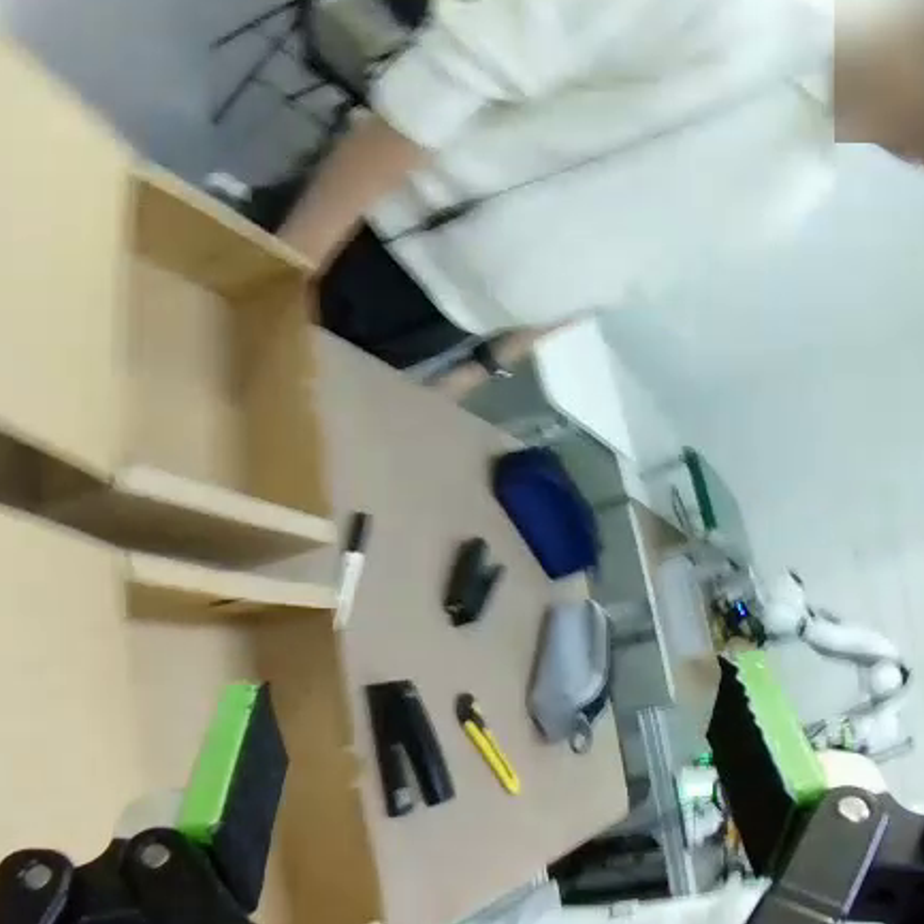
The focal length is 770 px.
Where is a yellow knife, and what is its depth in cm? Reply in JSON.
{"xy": [489, 747], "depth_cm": 81.7}
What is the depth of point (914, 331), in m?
2.996
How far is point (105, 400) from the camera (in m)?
0.381
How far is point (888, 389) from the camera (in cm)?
304.7
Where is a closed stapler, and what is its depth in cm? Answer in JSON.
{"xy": [408, 747], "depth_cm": 66.4}
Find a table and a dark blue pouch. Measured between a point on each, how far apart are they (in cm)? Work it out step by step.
Table: at (395, 449), depth ~ 83.9 cm
Dark blue pouch: at (543, 513), depth ~ 107.3 cm
Difference in the image plane ~ 20.1 cm
Depth difference = 107.3 - 83.9 = 23.4 cm
Distance = sqrt(difference in the image plane**2 + depth difference**2) = sqrt(20.1**2 + 23.4**2) = 30.8 cm
